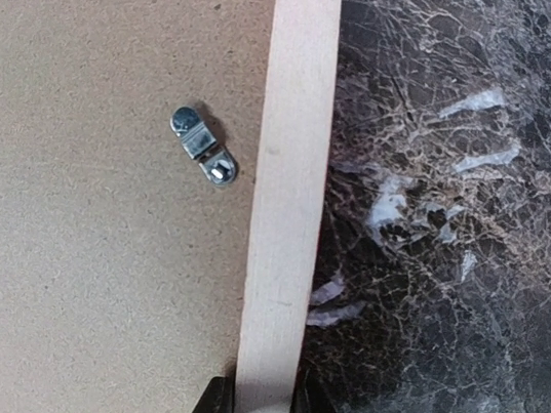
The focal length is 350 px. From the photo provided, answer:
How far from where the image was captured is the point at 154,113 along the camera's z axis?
91mm

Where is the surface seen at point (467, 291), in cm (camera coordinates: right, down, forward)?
(5.8, 2.5, 9.3)

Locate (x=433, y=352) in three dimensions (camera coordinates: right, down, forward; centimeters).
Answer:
(4.9, 4.5, 9.5)

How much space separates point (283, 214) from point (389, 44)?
0.192 ft

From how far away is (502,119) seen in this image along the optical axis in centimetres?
8.8

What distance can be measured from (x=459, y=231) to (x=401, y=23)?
2.48 inches

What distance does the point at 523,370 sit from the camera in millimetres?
91

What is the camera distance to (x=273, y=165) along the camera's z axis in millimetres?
83

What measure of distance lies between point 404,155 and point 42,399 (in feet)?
0.53

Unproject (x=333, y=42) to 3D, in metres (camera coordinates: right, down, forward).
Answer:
(0.015, -0.042, 0.083)

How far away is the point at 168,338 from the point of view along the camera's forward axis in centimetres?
9.7

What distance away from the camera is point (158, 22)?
0.09 metres

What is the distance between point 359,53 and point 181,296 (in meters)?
0.09

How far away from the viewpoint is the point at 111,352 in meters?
0.10

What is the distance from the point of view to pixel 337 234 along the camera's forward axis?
3.83 inches

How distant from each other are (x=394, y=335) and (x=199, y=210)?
0.222 feet

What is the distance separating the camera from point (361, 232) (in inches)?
3.79

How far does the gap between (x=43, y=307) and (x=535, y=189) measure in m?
0.17
